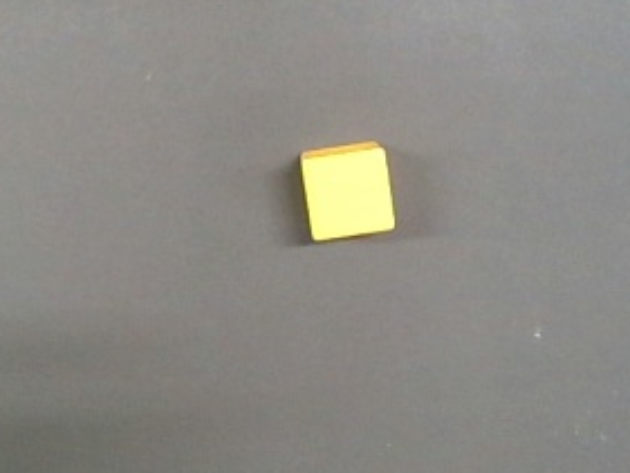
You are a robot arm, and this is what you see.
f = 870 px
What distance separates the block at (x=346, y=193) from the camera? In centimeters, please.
~52.5 centimeters
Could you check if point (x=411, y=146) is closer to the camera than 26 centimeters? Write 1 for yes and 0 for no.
0
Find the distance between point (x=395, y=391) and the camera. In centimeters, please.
~60.1 centimeters
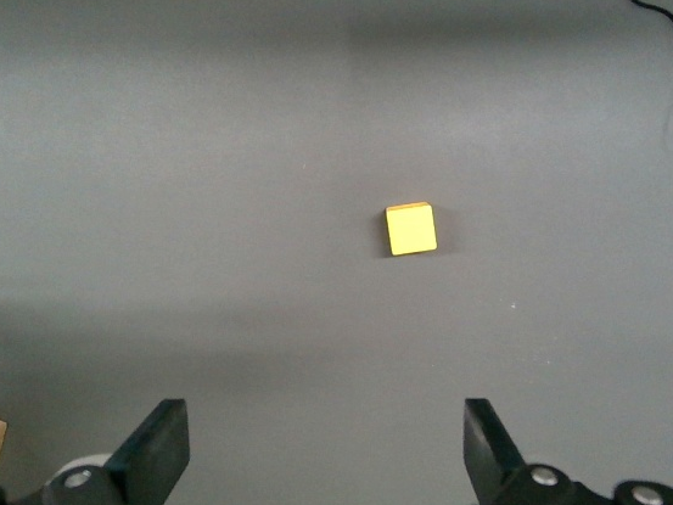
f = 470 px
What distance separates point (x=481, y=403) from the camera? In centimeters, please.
~14.1 centimeters
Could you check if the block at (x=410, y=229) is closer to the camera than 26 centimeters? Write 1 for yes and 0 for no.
0
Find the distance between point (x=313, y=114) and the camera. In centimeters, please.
~55.9 centimeters
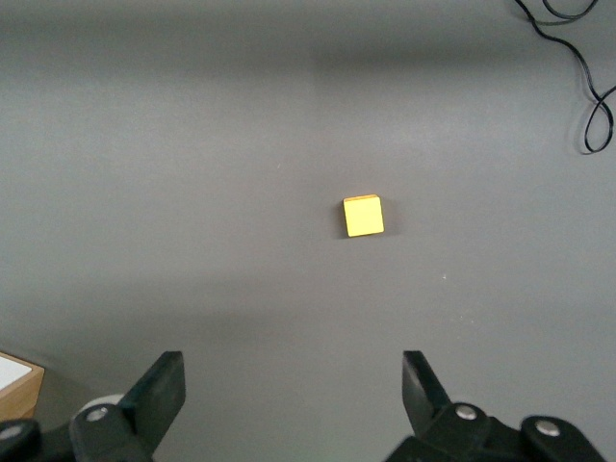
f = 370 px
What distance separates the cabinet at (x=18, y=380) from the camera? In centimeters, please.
~60.6 centimeters
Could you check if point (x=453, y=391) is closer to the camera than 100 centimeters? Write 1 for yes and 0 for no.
1
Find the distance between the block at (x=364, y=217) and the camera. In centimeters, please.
~52.4 centimeters
